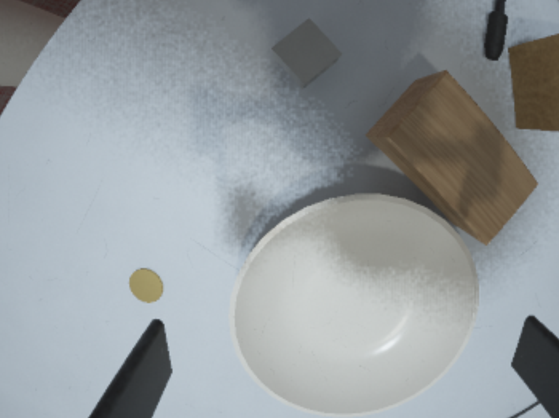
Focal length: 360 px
Please report how much more distance separates the camera from the bowl at (353, 305) than from the block at (454, 155).
=> ~6.1 cm
How far does the cube at (305, 53) sit from the bowl at (353, 305)?
=> ~14.4 cm
Figure out whether the spot at pixel (181, 386) or the cube at (305, 53) is nearer the camera.
=> the cube at (305, 53)
From the camera's point of view, is the plug at (497, 23) or the coin at (146, 286) farther away?
=> the coin
At what distance from the camera does the spot at pixel (414, 114) appear?
=> ~14.6 cm
Which of the spot at pixel (369, 353) and the spot at pixel (479, 82) is the camera farther from?
=> the spot at pixel (369, 353)
distance camera the spot at pixel (508, 64)
=> ~17.9 cm
How far from the plug at (497, 23) is the spot at pixel (369, 353)?
=> ~21.7 cm
